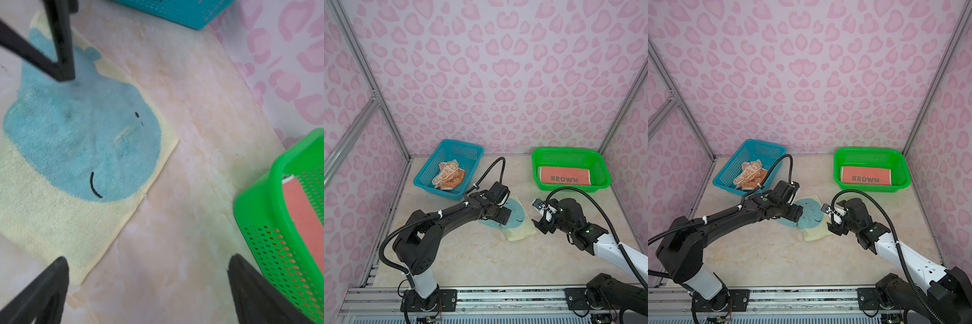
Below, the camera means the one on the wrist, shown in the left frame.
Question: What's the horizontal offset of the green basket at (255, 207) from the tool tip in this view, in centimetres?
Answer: Right by 14.9 centimetres.

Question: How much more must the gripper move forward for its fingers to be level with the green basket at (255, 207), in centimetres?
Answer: Around 13.2 centimetres.

